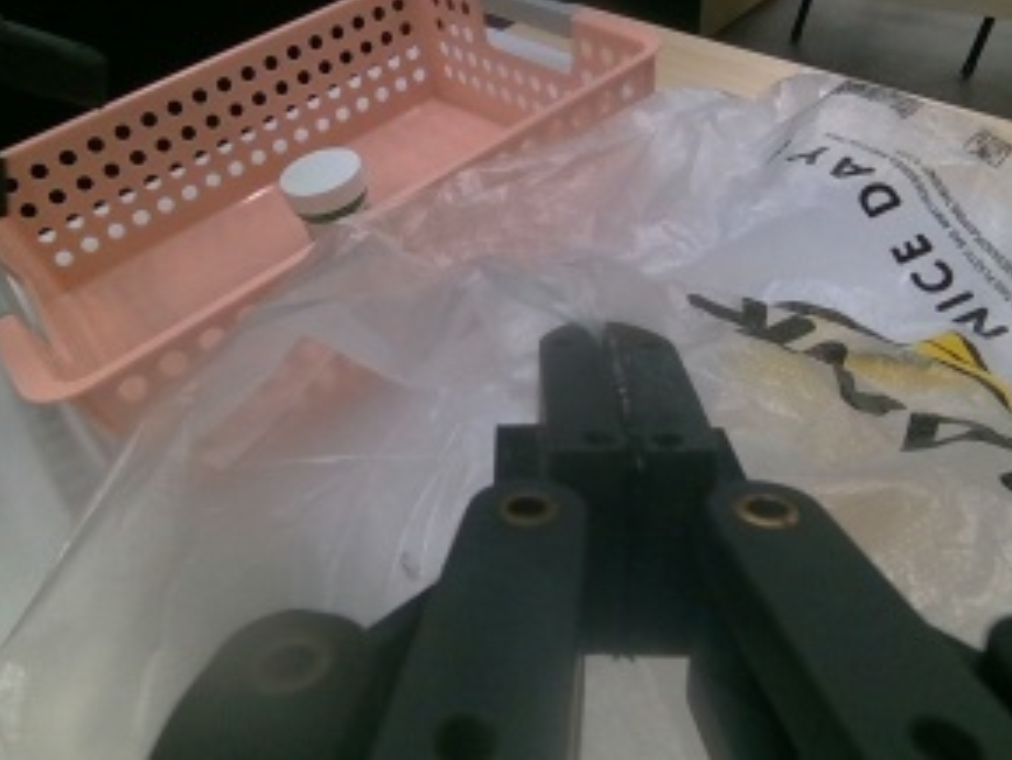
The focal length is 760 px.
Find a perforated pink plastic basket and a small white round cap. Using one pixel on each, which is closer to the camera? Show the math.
Perforated pink plastic basket: pixel (148, 236), depth ≈ 43.6 cm
Small white round cap: pixel (323, 180), depth ≈ 35.4 cm
Compare the depths: 35.4 < 43.6
Closer: small white round cap
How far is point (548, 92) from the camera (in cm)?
42.2
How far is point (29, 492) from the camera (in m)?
0.329
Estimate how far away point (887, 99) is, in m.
0.304
